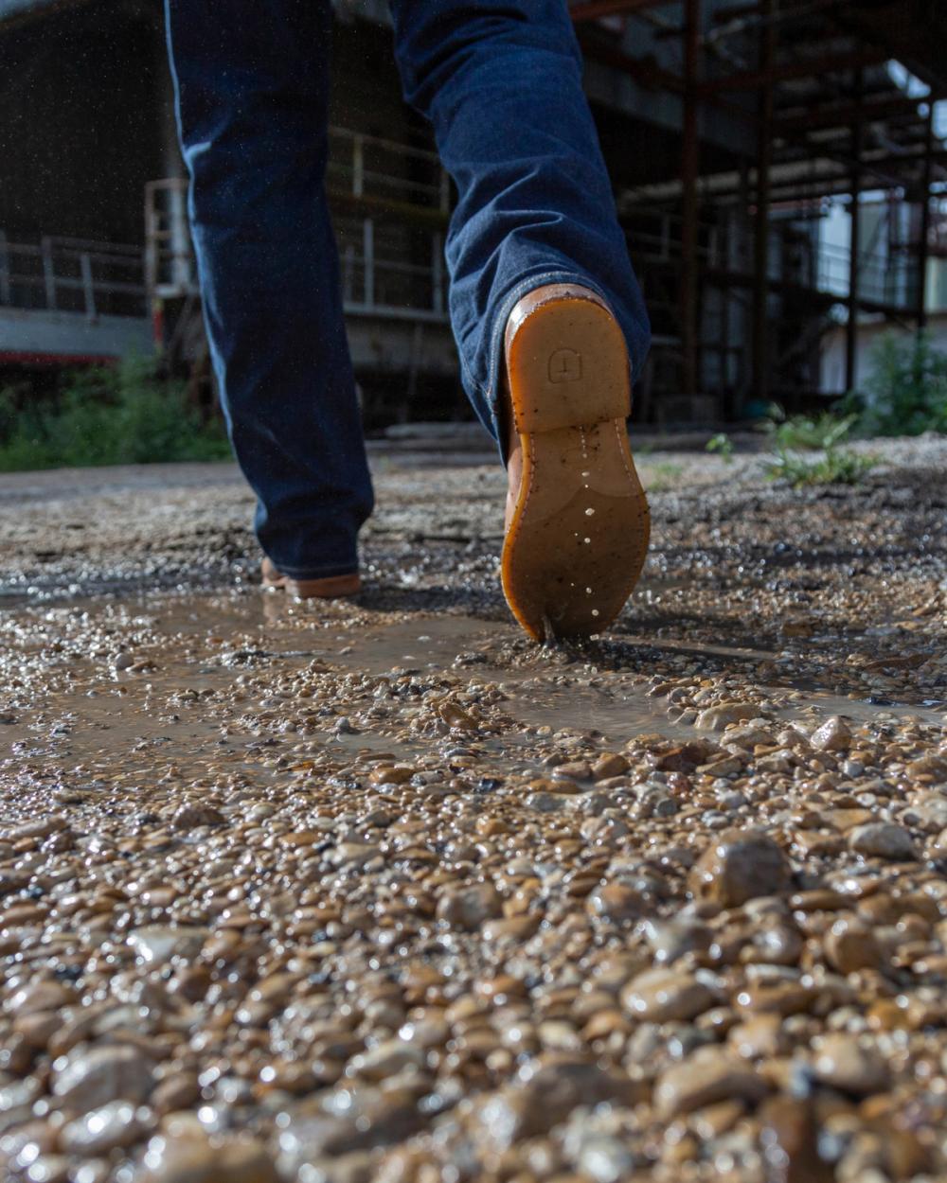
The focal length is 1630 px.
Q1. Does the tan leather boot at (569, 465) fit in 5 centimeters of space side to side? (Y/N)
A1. N

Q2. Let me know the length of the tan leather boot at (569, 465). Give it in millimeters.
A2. ~279 millimeters

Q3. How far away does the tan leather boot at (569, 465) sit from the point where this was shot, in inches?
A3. ~50.8 inches

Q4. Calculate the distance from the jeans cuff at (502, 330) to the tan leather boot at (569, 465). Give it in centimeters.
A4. ~12.2 centimeters

